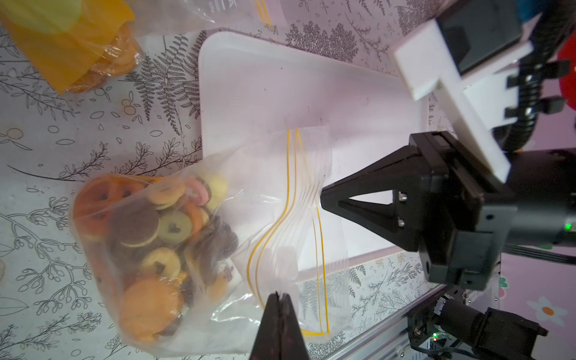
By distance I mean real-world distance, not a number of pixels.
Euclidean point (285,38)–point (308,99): 7.2 cm.
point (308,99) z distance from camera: 26.0 cm.
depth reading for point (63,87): 15.3 cm.
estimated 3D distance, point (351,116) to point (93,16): 27.9 cm.
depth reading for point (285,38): 24.6 cm.
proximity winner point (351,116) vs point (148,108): Point (148,108).
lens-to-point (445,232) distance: 11.8 cm.
